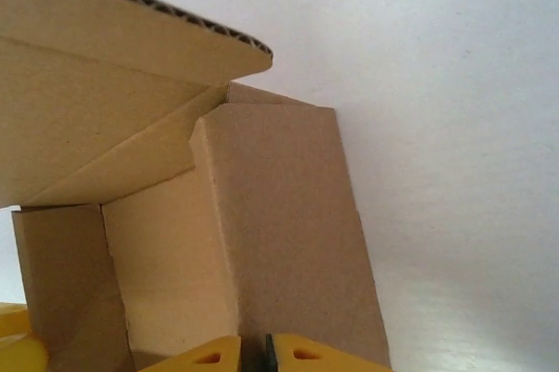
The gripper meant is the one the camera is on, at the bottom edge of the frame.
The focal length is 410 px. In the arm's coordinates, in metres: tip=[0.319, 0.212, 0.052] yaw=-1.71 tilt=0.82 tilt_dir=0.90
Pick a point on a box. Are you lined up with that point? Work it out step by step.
Box: pixel (187, 217)
Spot straight below the gripper: (264, 357)
Error right in the picture ~ -0.065 m
Error up in the picture ~ 0.025 m
Picture right, in the arm's axes = (cos(yaw), sin(yaw)) = (cos(-1.71), sin(-1.71)) = (-0.139, -0.990)
Picture up, in the arm's axes = (-sin(yaw), cos(yaw)) = (0.990, -0.139)
Move = error right * picture right + error up * picture up = -0.065 * (-0.139, -0.990) + 0.025 * (0.990, -0.139) = (0.034, 0.061) m
Target = tip + move = (0.319, 0.212) + (0.034, 0.061) = (0.353, 0.273) m
Distance to move = sqrt(0.034**2 + 0.061**2) = 0.070 m
Lined up (within 0.02 m)? 0.070 >= 0.02, so no
